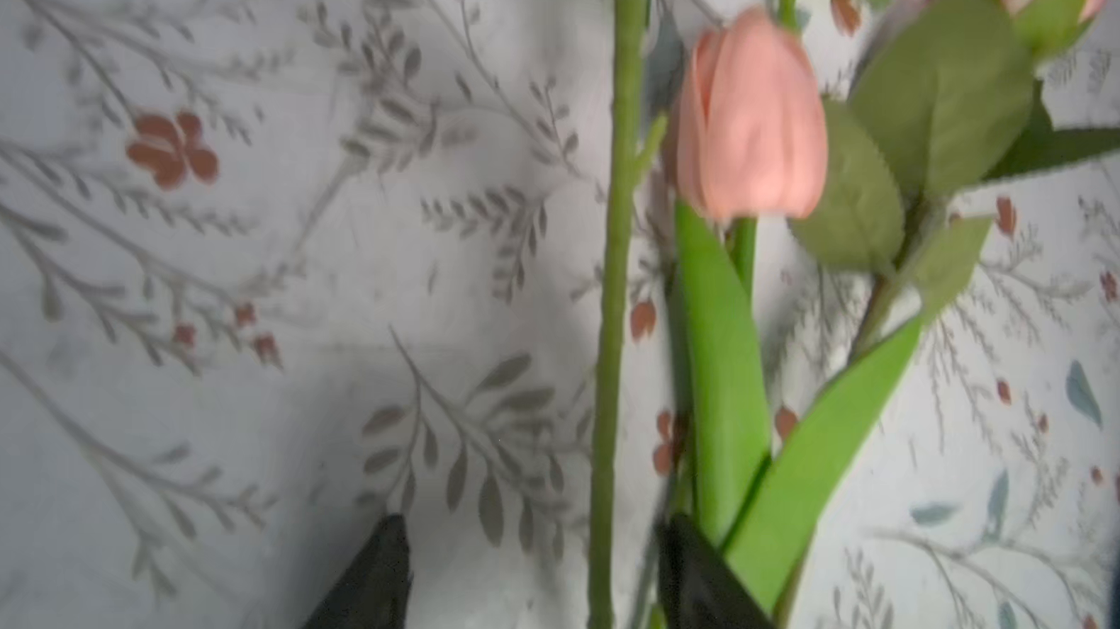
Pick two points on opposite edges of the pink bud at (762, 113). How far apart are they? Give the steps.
Physical span: about 3.2 cm
Opposite edges: (673, 120), (823, 109)
Apparent span = sqrt((823 - 673)^2 + (120 - 109)^2) = 150 px
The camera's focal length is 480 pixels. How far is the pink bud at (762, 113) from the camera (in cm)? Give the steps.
Distance from the camera = focal length * physical span / apparent span = 480 * 3.2 / 150 = 10.2 cm
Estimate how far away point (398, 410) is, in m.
0.101
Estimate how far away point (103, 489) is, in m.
0.082
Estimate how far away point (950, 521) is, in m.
0.162
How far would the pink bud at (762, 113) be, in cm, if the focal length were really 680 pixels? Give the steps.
Distance from the camera = focal length * physical span / apparent span = 680 * 3.2 / 150 = 14.5 cm
